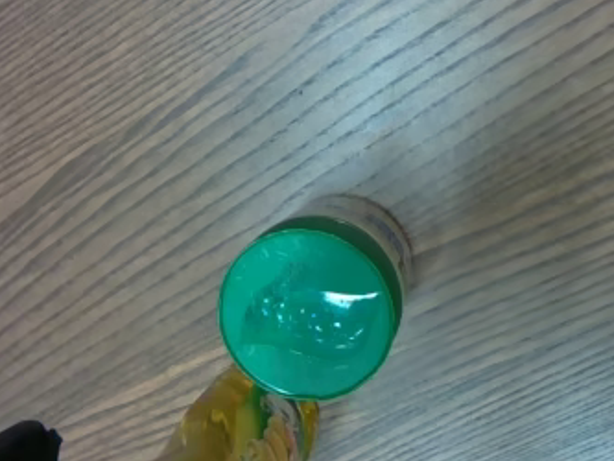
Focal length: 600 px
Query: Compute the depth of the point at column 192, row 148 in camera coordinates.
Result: 30.1 centimetres
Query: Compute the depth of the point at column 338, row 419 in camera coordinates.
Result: 31.1 centimetres
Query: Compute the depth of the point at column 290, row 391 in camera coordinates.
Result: 22.2 centimetres
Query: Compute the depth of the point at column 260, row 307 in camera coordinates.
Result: 21.7 centimetres
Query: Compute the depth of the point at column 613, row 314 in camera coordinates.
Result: 26.8 centimetres
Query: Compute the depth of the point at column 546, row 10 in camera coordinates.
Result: 25.1 centimetres
